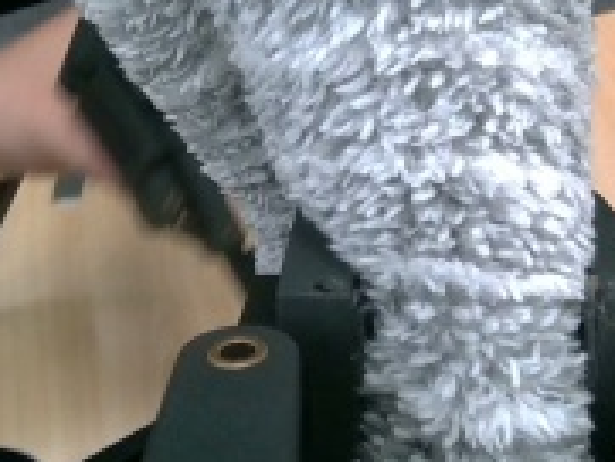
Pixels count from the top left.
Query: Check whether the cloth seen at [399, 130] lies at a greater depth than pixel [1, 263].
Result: no
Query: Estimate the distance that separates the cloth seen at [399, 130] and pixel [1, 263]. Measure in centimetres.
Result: roughly 51.0 centimetres
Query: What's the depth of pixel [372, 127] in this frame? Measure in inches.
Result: roughly 3.1 inches
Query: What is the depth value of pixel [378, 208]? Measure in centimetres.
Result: roughly 8.0 centimetres
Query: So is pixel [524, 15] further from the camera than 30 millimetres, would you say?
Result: yes
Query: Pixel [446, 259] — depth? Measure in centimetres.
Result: roughly 7.9 centimetres
